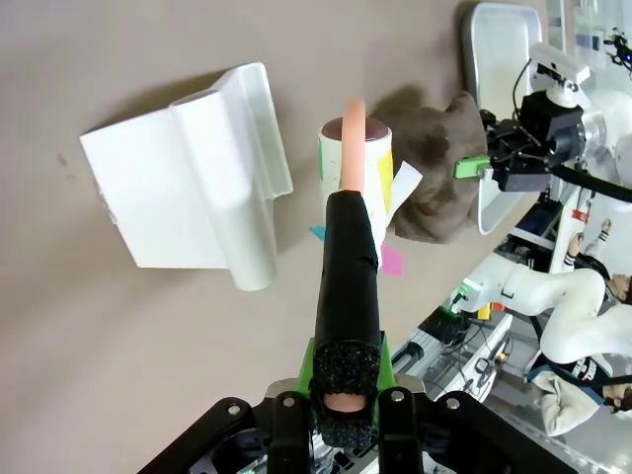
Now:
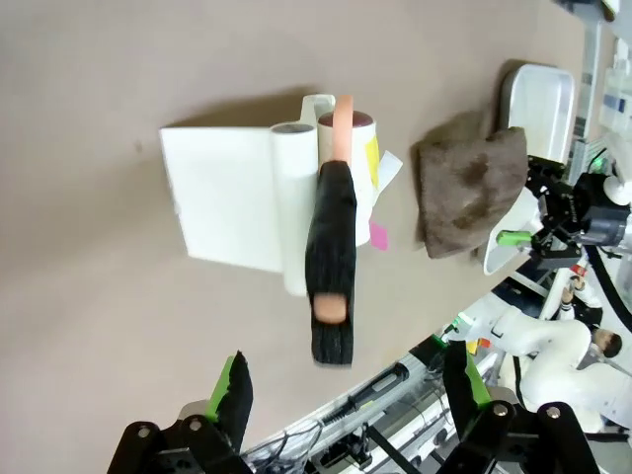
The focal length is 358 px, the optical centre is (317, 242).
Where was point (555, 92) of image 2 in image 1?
[521, 32]
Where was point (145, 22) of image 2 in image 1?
[46, 31]
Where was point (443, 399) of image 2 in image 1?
[465, 370]
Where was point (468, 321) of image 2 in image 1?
[475, 287]
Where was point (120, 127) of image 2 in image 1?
[40, 144]
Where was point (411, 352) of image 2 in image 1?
[421, 328]
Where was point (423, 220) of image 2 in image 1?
hidden
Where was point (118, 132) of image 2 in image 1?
[39, 150]
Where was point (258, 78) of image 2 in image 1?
[176, 61]
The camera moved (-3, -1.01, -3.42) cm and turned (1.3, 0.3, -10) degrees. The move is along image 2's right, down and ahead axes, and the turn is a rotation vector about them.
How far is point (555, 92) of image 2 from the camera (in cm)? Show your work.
Match in image 1: (521, 32)
Lens distortion: too large to triangulate
Estimated depth: about 53.4 cm
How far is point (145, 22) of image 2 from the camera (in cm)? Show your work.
Match in image 1: (46, 31)
Lens distortion: too large to triangulate
Estimated depth: about 17.7 cm
